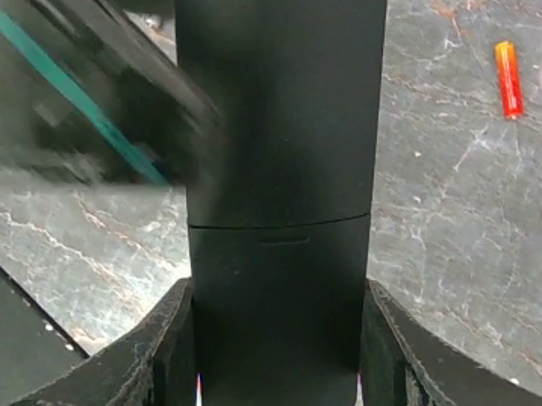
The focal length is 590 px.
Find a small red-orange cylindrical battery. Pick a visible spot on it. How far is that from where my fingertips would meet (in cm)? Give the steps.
Where the fingertips would meet: pixel (279, 293), depth ≈ 14.9 cm
Small red-orange cylindrical battery: pixel (507, 64), depth ≈ 32.9 cm
Ahead = object depth - fingertip depth = 32.9 - 14.9 = 18.0 cm
Right of the fingertips ≈ 12.5 cm
Down from the fingertips ≈ -10.5 cm
Total distance = sqrt(ahead^2 + right^2 + down^2) = sqrt(18.0^2 + 12.5^2 + (-10.5)^2) = 24.3 cm
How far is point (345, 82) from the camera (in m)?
0.108
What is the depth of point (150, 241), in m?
0.364
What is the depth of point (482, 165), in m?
0.333
